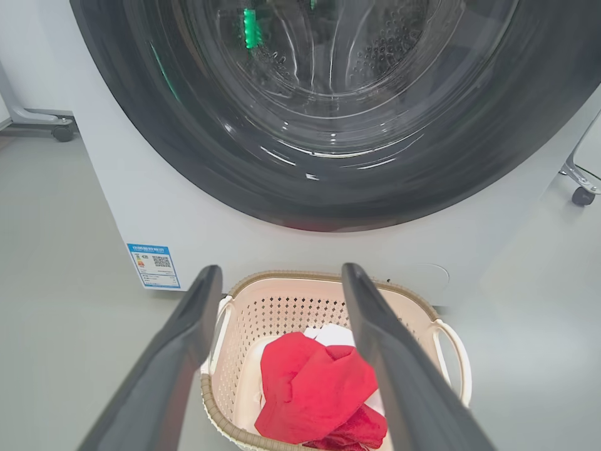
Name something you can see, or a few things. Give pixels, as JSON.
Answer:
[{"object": "blue label", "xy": [154, 265]}, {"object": "washing machine door", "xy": [189, 156]}]

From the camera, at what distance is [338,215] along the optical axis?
1.234 ft

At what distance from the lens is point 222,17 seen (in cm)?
30.5

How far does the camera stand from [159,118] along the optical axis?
1.036ft

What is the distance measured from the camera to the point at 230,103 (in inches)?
13.38

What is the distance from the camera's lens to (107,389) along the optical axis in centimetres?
36.3
